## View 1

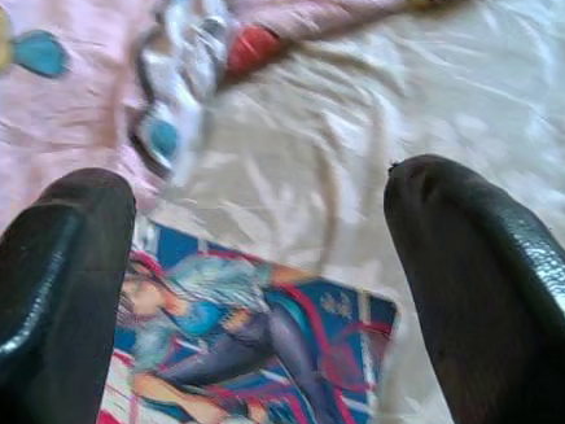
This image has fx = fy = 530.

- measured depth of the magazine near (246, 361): 33 centimetres
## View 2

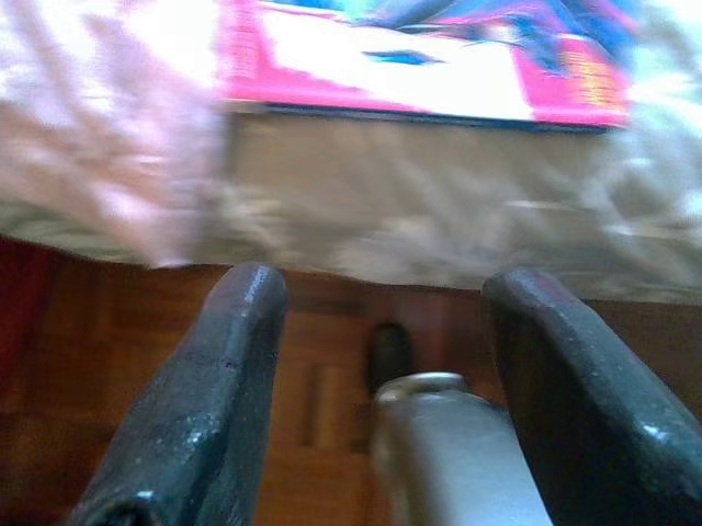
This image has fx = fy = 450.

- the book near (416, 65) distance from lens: 24 centimetres
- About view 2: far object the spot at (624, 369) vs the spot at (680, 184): the spot at (680, 184)
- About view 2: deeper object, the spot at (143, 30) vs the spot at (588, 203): the spot at (588, 203)
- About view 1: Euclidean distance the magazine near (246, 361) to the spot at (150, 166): 17 centimetres
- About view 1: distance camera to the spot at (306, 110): 48 centimetres
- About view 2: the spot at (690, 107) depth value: 26 centimetres
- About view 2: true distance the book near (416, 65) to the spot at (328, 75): 5 centimetres
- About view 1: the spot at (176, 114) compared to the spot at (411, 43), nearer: the spot at (176, 114)
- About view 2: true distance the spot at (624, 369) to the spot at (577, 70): 24 centimetres
